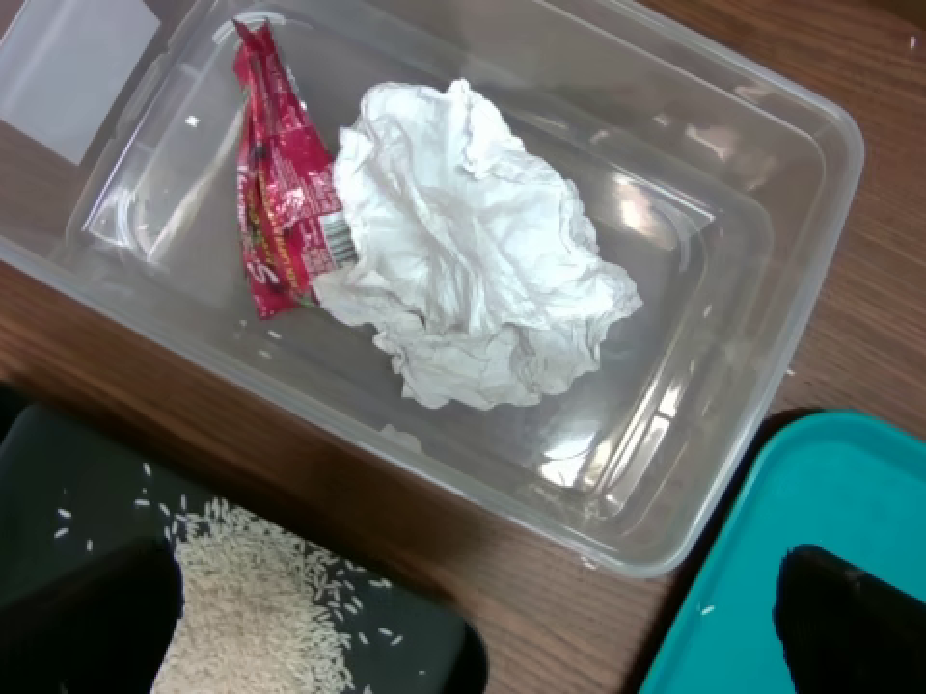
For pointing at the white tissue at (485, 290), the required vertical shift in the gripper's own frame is down.
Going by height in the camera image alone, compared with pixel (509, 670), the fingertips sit higher.
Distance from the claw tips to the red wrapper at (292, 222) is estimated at 0.239 m.
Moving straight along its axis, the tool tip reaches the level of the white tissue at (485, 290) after 0.199 m.
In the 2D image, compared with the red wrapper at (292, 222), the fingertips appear lower.
